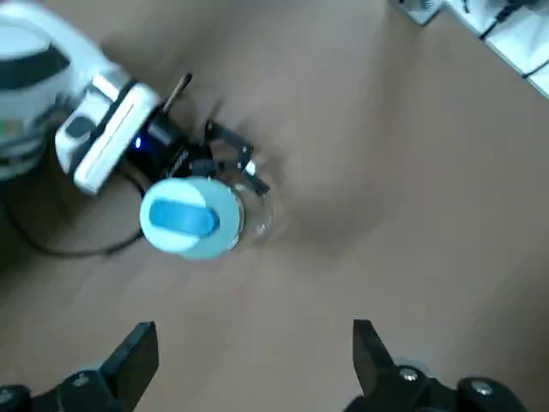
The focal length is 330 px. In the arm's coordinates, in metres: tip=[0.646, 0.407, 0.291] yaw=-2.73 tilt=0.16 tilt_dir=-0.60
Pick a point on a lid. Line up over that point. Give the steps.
Lid: at (190, 215)
Spot straight below the gripper: (288, 252)
Gap right in the image ≈ -0.057 m
Gap up in the image ≈ 0.051 m
Image right, in the arm's axes = (cos(yaw), sin(yaw)) = (cos(-2.73), sin(-2.73)) = (-0.916, -0.400)
Image up, in the arm's axes = (-sin(yaw), cos(yaw)) = (0.400, -0.916)
Move = gap right × image right + gap up × image up = -0.057 × (-0.916, -0.400) + 0.051 × (0.400, -0.916) = (0.073, -0.024) m
Target = tip + move = (0.646, 0.407) + (0.073, -0.024) = (0.719, 0.383) m
Distance to move = √(0.073² + (-0.024)²) = 0.077 m
Lined up before moving (within 0.02 m)? 0.077 ≥ 0.02, so no
